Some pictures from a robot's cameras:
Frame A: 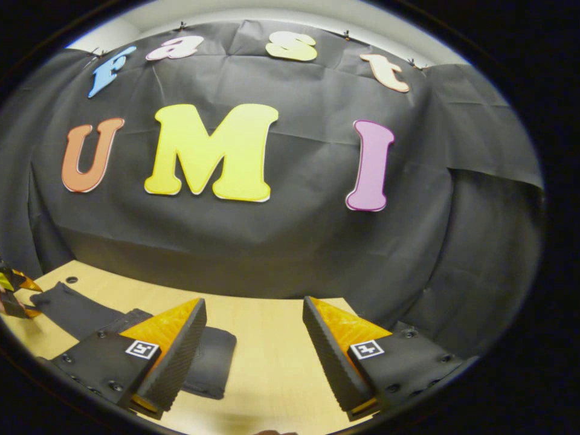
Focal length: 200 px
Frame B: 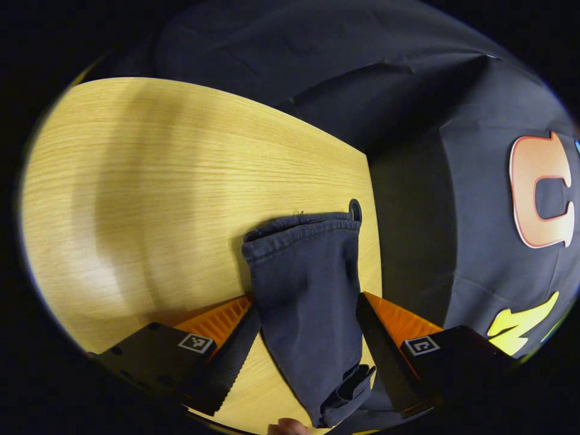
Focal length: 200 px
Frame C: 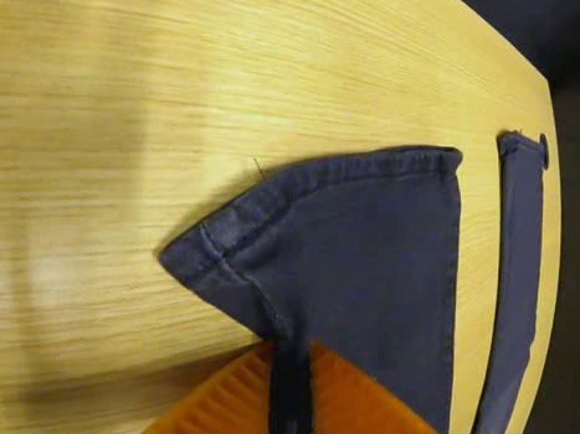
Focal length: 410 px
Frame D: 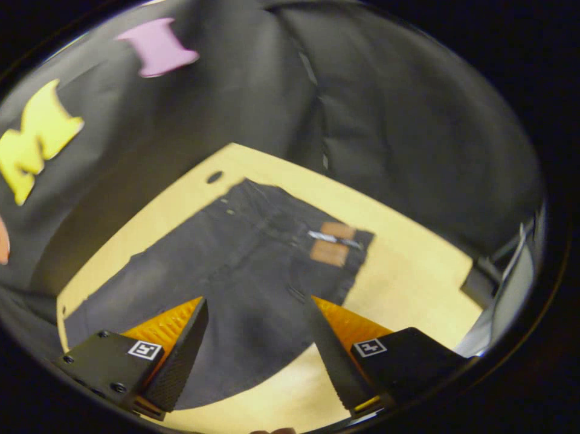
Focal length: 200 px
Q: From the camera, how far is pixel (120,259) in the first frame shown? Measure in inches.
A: 19.9 inches.
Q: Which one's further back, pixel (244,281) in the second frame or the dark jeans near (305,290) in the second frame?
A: The dark jeans near (305,290) in the second frame.
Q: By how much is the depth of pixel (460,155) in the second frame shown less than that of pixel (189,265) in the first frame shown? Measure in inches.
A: 13.8 inches.
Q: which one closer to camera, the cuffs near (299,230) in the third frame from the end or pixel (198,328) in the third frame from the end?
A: Pixel (198,328) in the third frame from the end.
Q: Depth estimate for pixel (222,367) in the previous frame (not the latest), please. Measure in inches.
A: 5.0 inches.
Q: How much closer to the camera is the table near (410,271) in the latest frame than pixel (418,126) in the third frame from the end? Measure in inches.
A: 3.2 inches.
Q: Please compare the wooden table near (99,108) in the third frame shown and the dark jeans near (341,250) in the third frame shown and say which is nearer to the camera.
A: The wooden table.
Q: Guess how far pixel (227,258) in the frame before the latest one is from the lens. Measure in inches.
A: 4.9 inches.
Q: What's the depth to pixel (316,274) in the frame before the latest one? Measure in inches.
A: 6.0 inches.
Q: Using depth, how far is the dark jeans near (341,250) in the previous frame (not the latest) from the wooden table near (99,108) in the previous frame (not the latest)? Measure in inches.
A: 4.3 inches.
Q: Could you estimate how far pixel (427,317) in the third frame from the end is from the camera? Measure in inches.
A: 12.4 inches.
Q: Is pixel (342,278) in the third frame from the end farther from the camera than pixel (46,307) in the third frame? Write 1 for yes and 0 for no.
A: 1
